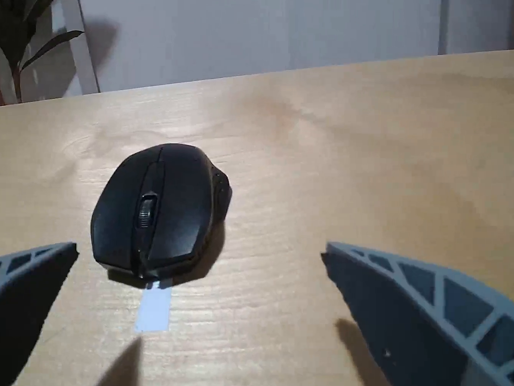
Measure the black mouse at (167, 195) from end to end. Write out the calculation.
Physical size: about 8.1 cm
Edge pixels: (121, 276), (197, 146)
Apparent size = sqrt((197 - 121)^2 + (276 - 146)^2) = 151 px
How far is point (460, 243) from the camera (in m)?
0.166
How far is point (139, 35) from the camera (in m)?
1.446
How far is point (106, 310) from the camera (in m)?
0.160
